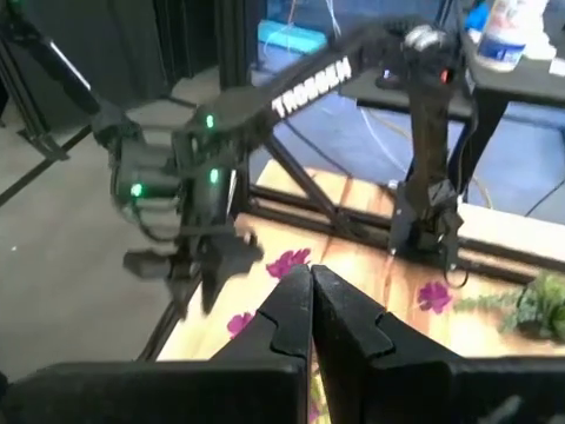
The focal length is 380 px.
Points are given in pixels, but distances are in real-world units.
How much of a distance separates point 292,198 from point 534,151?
7.316 feet

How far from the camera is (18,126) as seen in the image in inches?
95.10

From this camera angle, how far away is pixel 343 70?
41.2cm

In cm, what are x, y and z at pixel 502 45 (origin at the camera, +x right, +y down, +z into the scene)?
(52.9, -40.2, 91.7)

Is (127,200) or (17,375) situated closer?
(127,200)

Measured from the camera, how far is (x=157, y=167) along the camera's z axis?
1.401 ft

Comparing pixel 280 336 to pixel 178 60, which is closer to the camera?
pixel 280 336

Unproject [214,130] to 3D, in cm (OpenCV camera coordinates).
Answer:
(-7.2, -8.7, 40.5)

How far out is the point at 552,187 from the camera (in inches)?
83.28

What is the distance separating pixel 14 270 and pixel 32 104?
1030mm

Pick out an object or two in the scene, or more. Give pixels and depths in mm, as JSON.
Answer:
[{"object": "small green potted plant", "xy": [549, 307], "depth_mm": 544}]

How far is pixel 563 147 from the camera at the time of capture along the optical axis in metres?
2.393

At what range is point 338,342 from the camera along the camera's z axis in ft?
0.243

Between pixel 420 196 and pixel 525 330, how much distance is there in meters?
0.264

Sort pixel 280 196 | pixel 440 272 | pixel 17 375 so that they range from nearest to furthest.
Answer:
pixel 440 272 < pixel 280 196 < pixel 17 375

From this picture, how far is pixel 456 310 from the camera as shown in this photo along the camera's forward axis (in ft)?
2.075

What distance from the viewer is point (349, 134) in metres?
2.393

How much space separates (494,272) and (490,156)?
6.261ft
